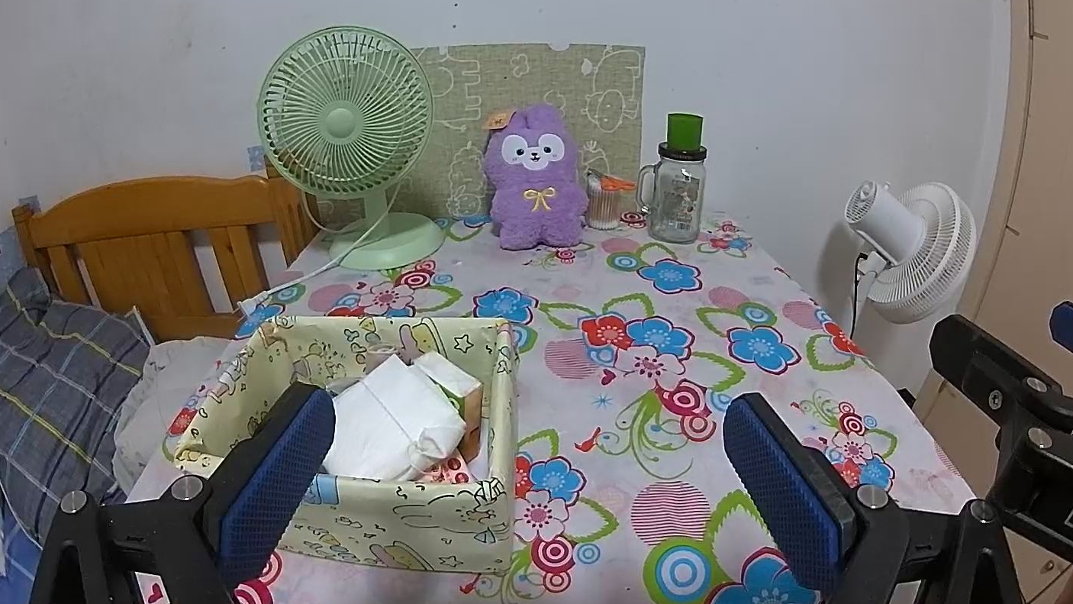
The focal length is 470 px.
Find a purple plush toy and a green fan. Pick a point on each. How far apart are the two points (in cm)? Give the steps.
Purple plush toy: at (540, 201), depth ≈ 65.2 cm
Green fan: at (345, 101), depth ≈ 48.7 cm
Gap in the image plane ≈ 24.7 cm
Depth gap = 65.2 − 48.7 = 16.5 cm
Straight-line distance = √(gap in the image plane² + depth gap²) = √(24.7² + 16.5²) = 29.7 cm
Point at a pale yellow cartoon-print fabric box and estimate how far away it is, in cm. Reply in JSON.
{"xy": [404, 525], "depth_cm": 21.0}
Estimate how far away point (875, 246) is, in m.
0.69
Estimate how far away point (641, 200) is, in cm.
79.0
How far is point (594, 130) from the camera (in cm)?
75.1
